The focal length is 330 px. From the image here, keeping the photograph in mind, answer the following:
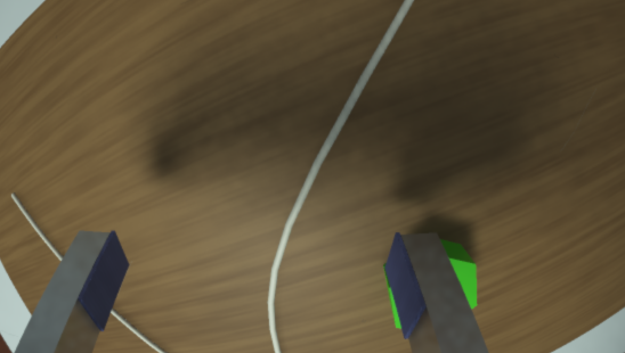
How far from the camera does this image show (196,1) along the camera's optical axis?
0.413 feet

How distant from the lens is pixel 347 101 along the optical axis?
0.431 feet

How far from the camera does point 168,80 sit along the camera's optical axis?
5.31 inches

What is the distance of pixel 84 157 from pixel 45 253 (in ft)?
0.28

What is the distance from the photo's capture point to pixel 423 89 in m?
0.13

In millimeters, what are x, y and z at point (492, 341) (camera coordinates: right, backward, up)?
(107, -159, -94)

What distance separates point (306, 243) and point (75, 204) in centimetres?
13.0

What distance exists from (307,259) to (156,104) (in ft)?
0.33

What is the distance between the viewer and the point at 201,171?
144 millimetres

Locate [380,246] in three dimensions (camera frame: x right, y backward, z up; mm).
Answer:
(31, -148, -32)

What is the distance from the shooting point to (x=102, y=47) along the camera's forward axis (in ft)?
0.43

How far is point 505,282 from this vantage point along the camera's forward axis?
150 mm

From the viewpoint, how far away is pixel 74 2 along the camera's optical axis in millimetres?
126

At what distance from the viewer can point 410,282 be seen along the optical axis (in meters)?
0.09

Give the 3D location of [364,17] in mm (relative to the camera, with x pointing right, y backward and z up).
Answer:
(22, -125, 65)

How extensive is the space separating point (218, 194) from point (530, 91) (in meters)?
0.15
